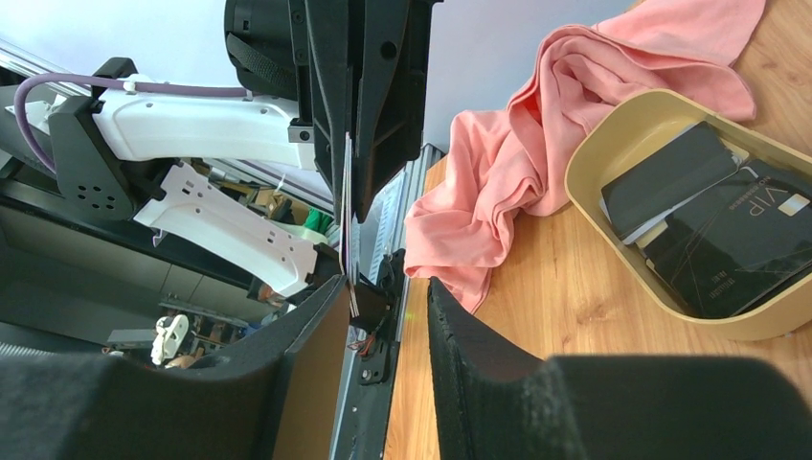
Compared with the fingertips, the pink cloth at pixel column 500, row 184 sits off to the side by 10.0cm to the right.
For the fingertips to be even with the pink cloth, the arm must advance 20.9cm.
